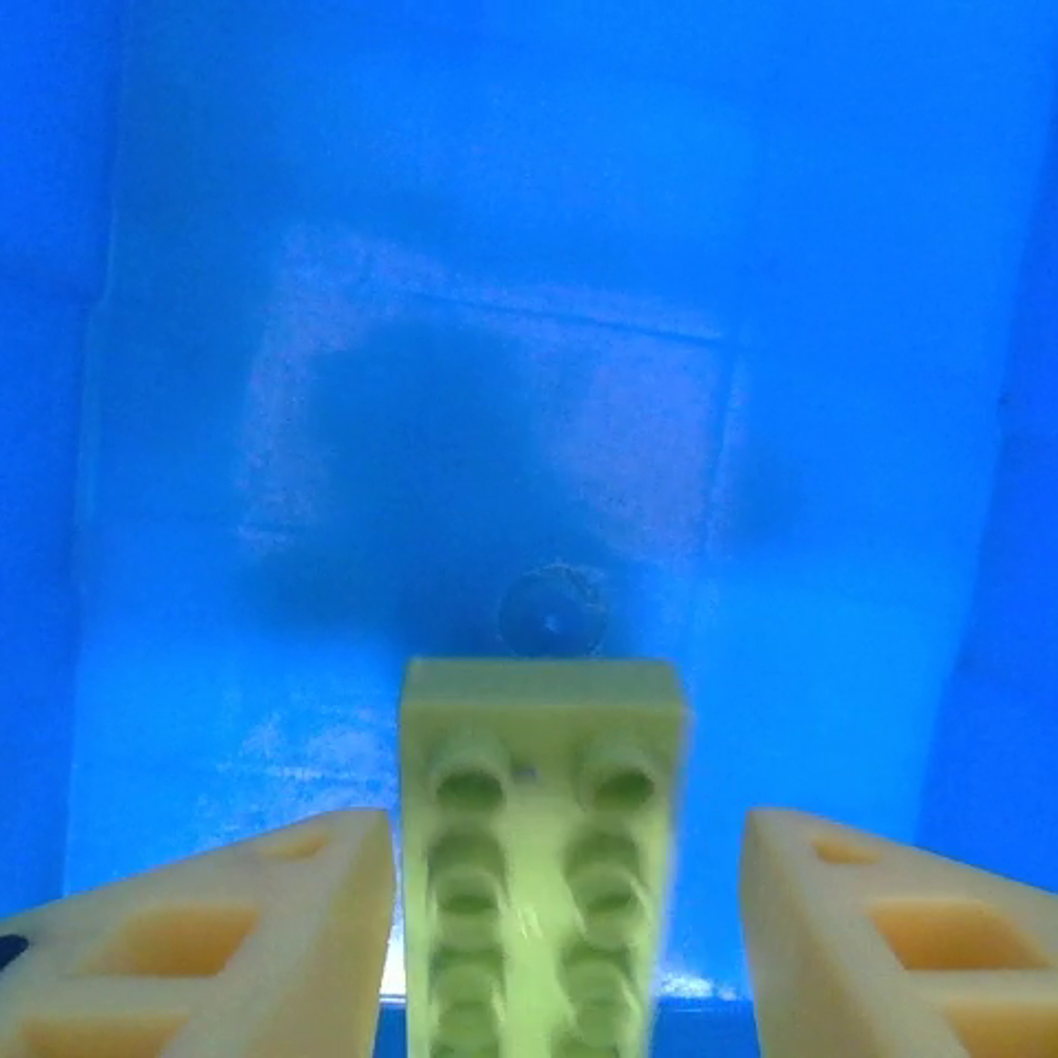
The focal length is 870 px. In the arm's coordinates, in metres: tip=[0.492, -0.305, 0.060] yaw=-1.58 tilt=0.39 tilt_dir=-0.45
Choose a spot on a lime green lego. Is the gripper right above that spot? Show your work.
Lime green lego: at (543, 858)
Spot straight below the gripper: (548, 812)
Gap right in the picture ≈ -0.001 m
Gap up in the picture ≈ -0.006 m
Picture right, in the arm's axes = (cos(yaw), sin(yaw)) = (cos(-1.58), sin(-1.58)) = (-0.009, -1.000)
Picture up, in the arm's axes = (-sin(yaw), cos(yaw)) = (1.000, -0.009)
Move = gap right × picture right + gap up × picture up = -0.001 × (-0.009, -1.000) + (-0.006) × (1.000, -0.009) = (-0.006, 0.001) m
Goal = tip + move = (0.492, -0.305) + (-0.006, 0.001) = (0.486, -0.304) m
Length of the move = √((-0.006)² + 0.001²) = 0.006 m
Lined up (within 0.02 m)? 0.006 < 0.02, so yes
